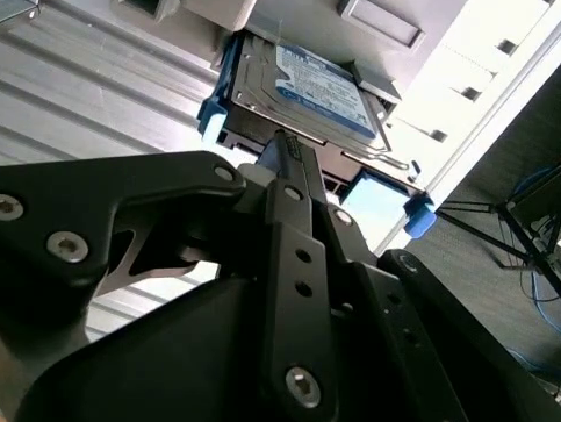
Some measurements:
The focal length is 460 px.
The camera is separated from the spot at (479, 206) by 1341 mm.
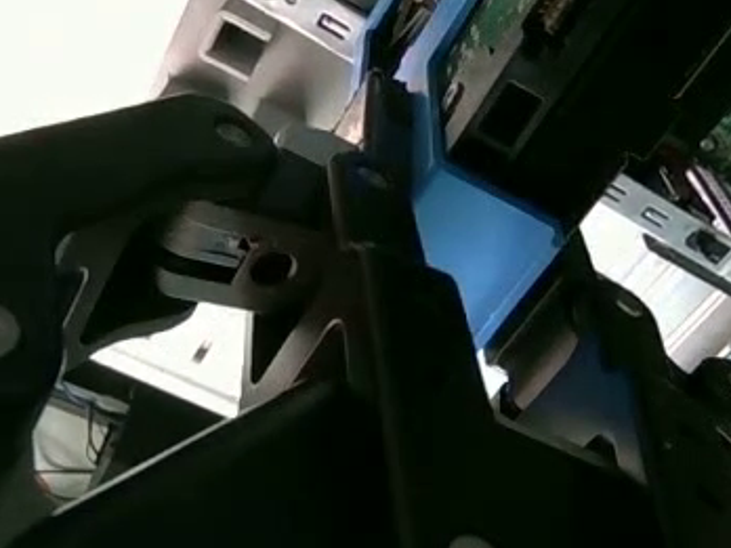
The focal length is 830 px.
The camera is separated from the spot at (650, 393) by 101 mm.
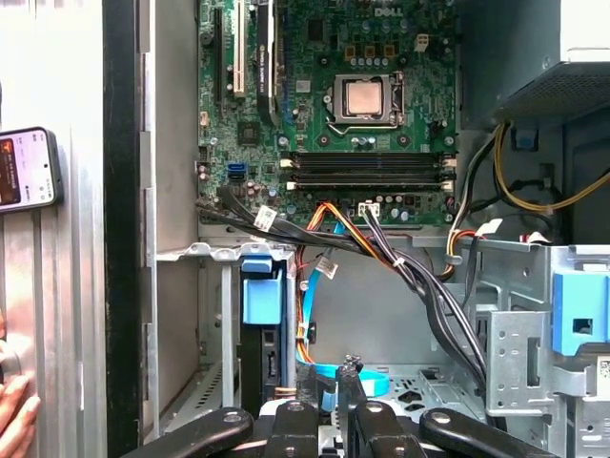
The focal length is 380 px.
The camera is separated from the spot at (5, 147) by 369 mm.
